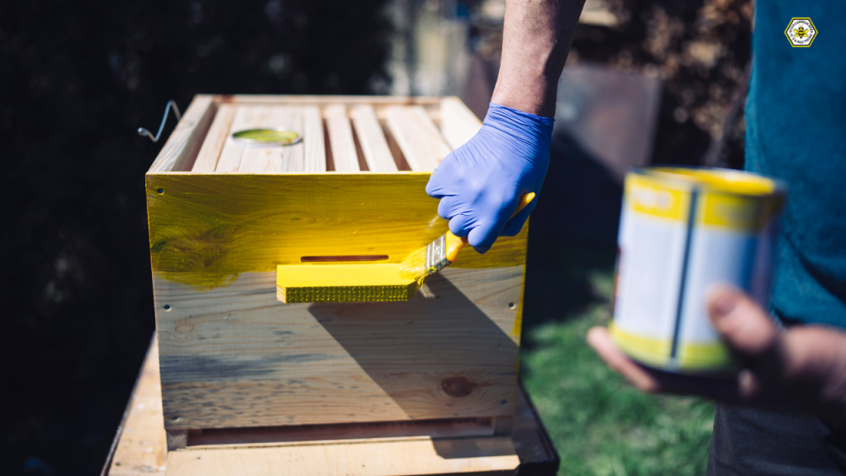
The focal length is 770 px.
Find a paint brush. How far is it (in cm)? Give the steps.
Pixel: (442, 251)
Opposite edges: (401, 275), (533, 196)
Apparent span = √((533 − 401)² + (275 − 196)²) = 154 px
Physical span ≈ 15.7 cm
Distance from the camera = focal length × physical span / apparent span = 770 × 15.7 / 154 = 78.5 cm
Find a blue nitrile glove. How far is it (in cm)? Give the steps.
Pixel: (493, 175)
Opposite edges: (456, 235), (532, 114)
Apparent span = √((532 − 456)² + (235 − 114)²) = 143 px
Physical span ≈ 14.2 cm
Distance from the camera = focal length × physical span / apparent span = 770 × 14.2 / 143 = 76.5 cm
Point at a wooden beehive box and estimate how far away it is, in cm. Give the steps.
Pixel: (302, 225)
Opposite edges: (149, 170), (515, 380)
Apparent span = √((515 − 149)² + (380 − 170)²) = 422 px
Physical span ≈ 46.2 cm
Distance from the camera = focal length × physical span / apparent span = 770 × 46.2 / 422 = 84.3 cm
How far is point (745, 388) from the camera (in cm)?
55.8
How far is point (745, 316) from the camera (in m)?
0.53
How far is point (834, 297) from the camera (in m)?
0.66
